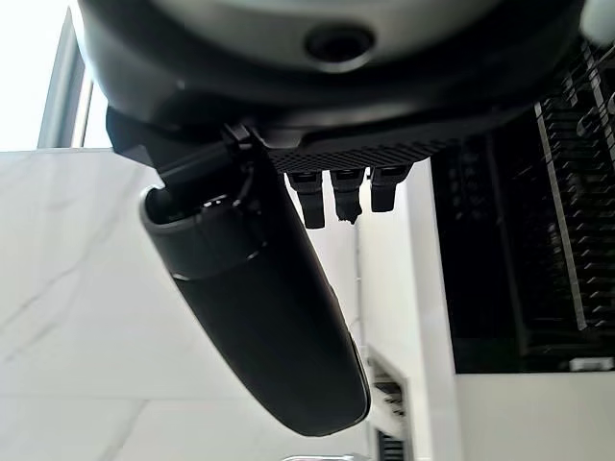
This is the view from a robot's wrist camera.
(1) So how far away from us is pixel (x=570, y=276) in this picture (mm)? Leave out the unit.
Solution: 398
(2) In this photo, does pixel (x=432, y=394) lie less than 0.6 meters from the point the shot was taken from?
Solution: Yep.
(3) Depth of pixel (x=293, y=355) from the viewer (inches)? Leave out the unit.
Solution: 2.7
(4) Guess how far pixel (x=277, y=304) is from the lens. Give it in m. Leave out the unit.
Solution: 0.062
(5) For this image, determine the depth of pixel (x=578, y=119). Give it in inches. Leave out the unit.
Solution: 17.6
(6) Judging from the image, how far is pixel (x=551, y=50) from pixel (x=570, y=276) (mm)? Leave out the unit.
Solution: 488
